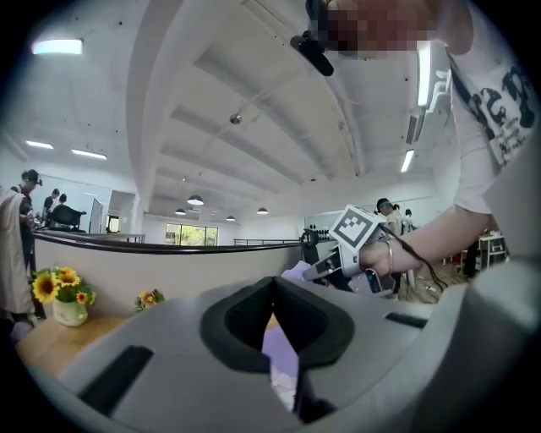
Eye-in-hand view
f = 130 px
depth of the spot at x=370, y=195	4.27 m
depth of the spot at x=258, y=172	4.93 m
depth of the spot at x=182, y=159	3.41 m
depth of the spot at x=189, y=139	2.86 m
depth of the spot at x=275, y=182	5.75 m
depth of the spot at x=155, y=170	3.66 m
